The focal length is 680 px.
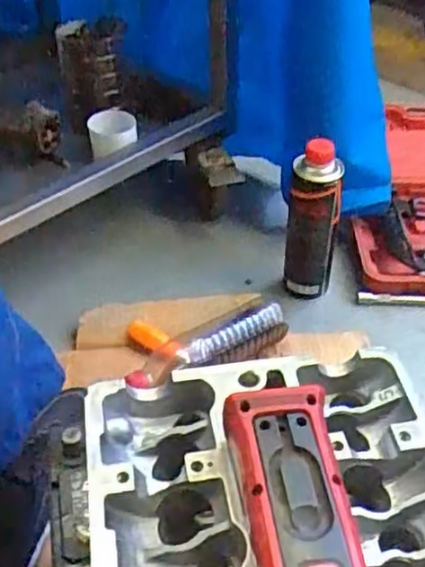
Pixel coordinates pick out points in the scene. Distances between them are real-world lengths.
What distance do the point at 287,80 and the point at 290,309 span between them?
1.364 feet

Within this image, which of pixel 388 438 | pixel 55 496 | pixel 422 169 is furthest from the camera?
pixel 422 169

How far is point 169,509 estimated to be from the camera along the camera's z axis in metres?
0.37

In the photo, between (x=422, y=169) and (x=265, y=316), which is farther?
(x=422, y=169)

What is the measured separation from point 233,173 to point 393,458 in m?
0.71

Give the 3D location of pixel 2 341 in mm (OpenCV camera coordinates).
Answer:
(-169, 47, 555)

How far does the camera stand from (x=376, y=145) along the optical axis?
1.07 m

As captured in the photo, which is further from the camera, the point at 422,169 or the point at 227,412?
the point at 422,169

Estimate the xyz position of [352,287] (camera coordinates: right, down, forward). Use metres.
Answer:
(0.202, 0.007, 0.964)

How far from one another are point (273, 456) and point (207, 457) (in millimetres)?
49

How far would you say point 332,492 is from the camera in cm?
30.8

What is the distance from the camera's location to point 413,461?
367 millimetres

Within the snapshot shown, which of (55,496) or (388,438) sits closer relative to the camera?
(388,438)

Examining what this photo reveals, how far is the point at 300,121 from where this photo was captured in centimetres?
113.3

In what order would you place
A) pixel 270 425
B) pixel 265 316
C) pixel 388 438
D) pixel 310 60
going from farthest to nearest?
pixel 310 60
pixel 265 316
pixel 388 438
pixel 270 425

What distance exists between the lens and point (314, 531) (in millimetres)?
295

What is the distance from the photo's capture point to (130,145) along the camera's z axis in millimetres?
961

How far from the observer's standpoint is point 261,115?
1.13 meters

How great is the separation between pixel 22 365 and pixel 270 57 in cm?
70.0

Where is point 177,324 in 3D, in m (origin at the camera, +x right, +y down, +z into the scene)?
(-0.044, 0.053, 0.860)

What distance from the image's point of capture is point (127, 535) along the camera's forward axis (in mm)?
351

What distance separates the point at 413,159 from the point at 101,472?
41.86 inches

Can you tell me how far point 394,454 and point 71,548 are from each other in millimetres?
230
